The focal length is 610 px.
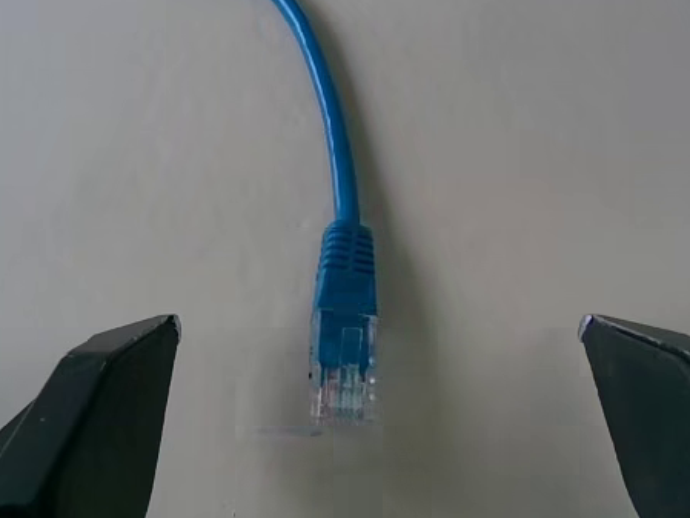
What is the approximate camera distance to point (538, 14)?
0.15 meters

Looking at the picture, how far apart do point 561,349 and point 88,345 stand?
82 mm

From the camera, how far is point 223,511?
0.10m

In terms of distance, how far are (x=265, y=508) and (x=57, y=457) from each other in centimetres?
5.0

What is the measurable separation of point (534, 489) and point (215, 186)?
88 mm

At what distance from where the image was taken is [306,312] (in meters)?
0.12

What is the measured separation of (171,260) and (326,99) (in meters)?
0.05

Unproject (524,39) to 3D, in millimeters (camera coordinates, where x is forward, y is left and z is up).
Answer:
(151, -44, 53)

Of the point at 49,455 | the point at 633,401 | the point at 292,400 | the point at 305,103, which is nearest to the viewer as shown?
the point at 49,455

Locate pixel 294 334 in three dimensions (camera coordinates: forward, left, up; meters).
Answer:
(0.117, 0.010, -0.015)

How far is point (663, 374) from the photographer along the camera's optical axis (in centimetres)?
8.0

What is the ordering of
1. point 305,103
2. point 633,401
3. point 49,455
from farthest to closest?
point 305,103 → point 633,401 → point 49,455

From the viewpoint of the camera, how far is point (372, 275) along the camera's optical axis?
0.12 meters

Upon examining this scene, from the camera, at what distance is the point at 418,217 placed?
12.9cm

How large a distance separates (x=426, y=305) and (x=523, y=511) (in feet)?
0.14

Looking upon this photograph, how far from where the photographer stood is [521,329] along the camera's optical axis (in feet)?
0.38

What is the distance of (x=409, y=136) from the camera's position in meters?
0.14

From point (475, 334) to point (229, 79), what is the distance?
0.277 feet

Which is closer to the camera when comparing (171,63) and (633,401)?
(633,401)

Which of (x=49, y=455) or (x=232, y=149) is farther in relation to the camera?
(x=232, y=149)

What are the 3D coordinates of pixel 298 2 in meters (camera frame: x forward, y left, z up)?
(0.157, 0.012, 0.065)

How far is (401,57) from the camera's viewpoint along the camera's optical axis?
5.88 inches
